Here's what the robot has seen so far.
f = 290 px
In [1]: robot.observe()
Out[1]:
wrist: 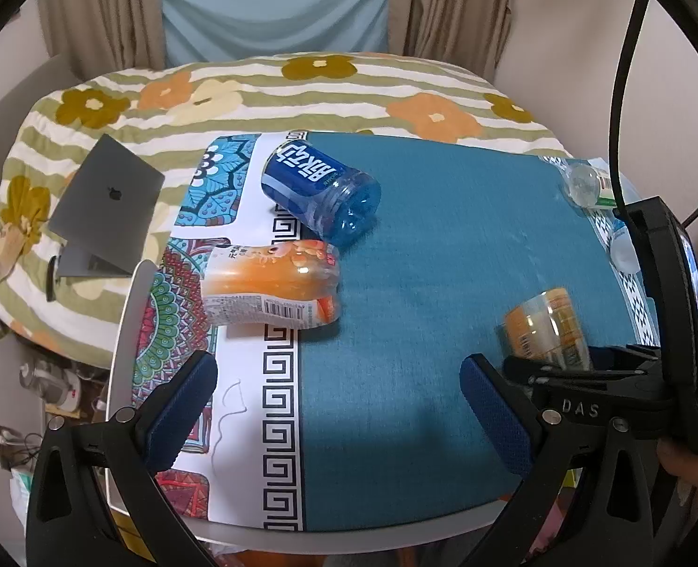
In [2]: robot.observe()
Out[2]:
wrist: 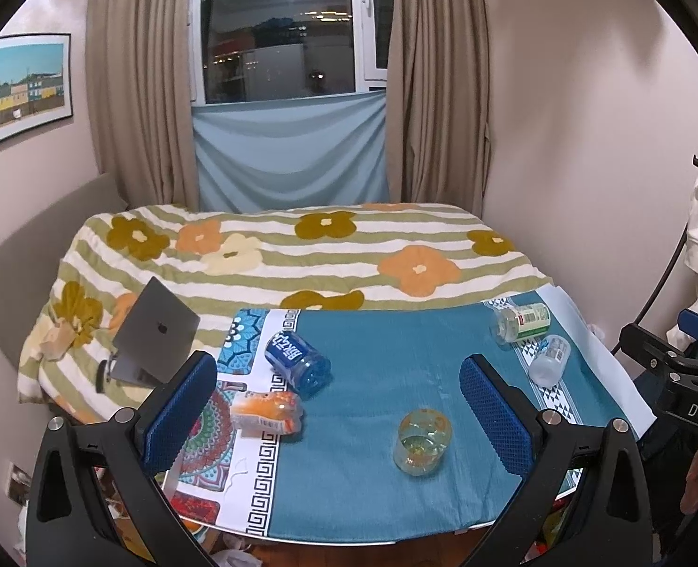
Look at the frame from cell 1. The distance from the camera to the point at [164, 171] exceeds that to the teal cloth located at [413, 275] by 30.5 cm.
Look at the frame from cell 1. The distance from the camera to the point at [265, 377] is 18.6 cm.
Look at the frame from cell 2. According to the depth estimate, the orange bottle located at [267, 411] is 31.4 cm from the camera.
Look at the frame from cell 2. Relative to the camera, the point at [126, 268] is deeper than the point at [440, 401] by 46.7 cm.
